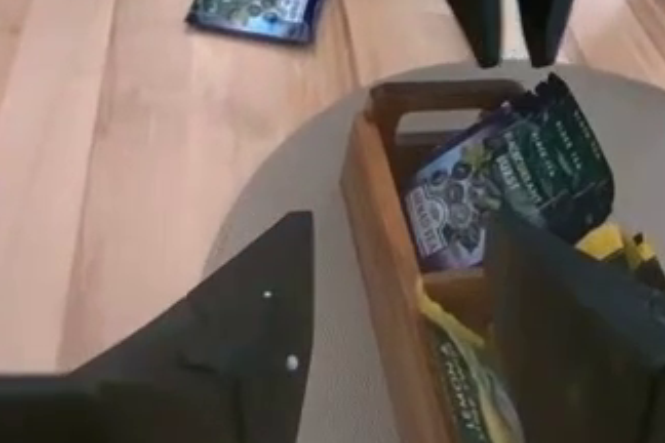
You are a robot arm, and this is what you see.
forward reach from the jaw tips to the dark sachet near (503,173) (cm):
15.0
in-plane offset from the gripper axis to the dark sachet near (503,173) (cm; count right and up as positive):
[5.3, -5.6]
